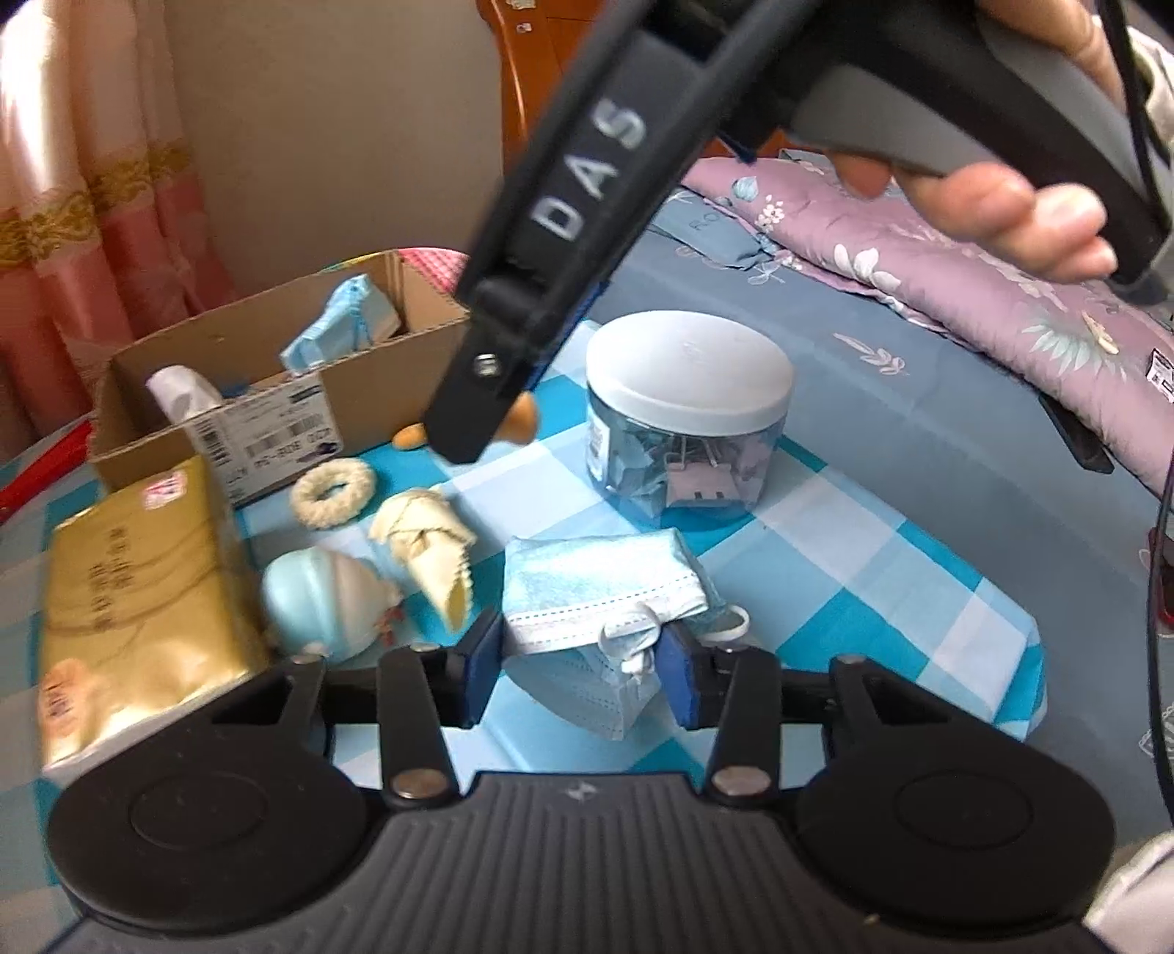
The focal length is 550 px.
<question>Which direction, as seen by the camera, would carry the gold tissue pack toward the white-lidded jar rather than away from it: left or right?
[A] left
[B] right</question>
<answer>B</answer>
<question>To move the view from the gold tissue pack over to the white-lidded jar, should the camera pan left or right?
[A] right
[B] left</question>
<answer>A</answer>
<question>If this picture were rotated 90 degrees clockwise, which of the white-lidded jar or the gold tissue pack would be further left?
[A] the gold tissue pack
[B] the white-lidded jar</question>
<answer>A</answer>
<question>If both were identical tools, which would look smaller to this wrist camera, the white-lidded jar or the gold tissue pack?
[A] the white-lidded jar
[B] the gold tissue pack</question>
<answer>A</answer>
